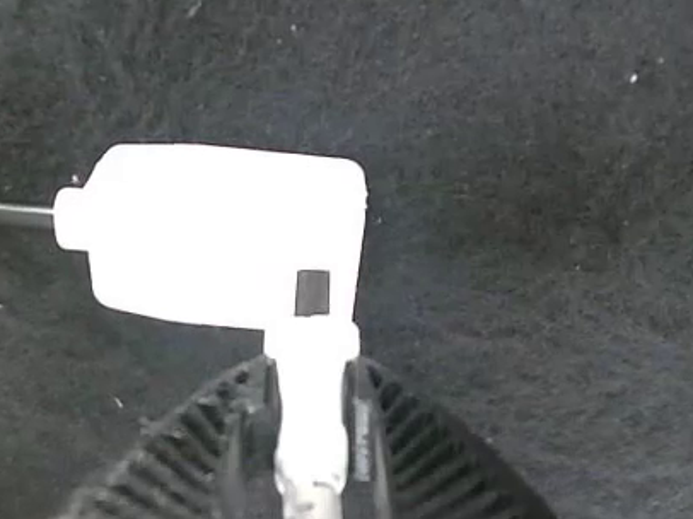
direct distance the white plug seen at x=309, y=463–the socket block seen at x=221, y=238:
44 millimetres
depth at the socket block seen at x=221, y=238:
141 millimetres
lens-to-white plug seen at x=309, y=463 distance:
122 millimetres
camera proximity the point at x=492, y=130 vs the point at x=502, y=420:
the point at x=492, y=130
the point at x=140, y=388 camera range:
179 millimetres
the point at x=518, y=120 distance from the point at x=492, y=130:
5 millimetres
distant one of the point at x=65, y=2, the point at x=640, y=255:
the point at x=640, y=255
